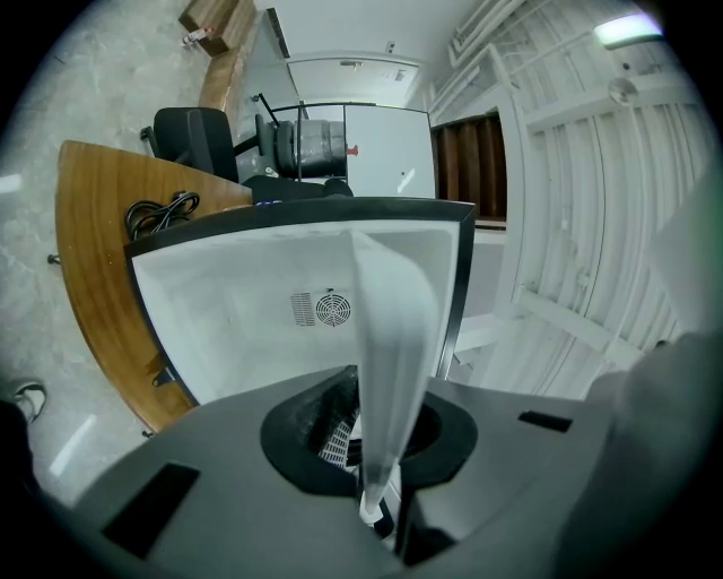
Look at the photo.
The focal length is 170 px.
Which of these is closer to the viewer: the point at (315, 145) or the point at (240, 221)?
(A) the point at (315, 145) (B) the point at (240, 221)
B
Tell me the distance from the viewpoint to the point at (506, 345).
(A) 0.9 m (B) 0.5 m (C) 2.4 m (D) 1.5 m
D
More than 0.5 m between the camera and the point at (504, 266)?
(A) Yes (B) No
A
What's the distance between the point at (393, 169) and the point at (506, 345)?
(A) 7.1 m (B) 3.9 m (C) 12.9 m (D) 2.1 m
D
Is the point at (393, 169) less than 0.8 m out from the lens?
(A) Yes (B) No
B
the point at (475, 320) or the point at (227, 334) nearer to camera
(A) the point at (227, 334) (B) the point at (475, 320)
A
